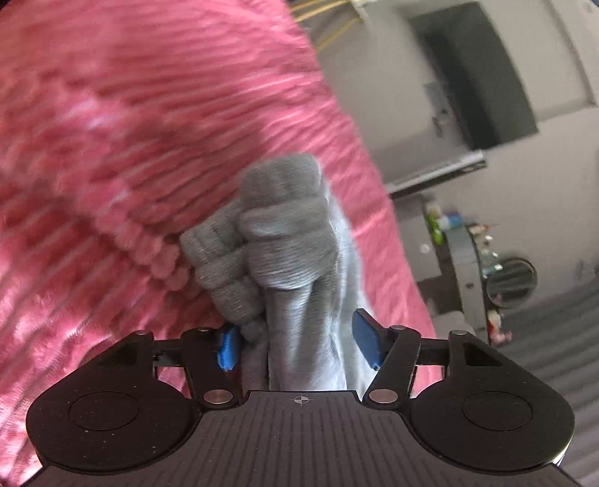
Which is further into the scene, the bedspread seen at (x=112, y=131) or the surface at (x=409, y=296)?
The surface at (x=409, y=296).
From this vantage point, how far off is the pants seen at (x=225, y=270) in centimetres?
12.0 centimetres.
From where the camera stands, is the surface at (x=101, y=70) or the surface at (x=365, y=70) closer?
The surface at (x=101, y=70).
Depth estimate for the surface at (x=281, y=328), please. Give it in centimetres.
11.7 centimetres.
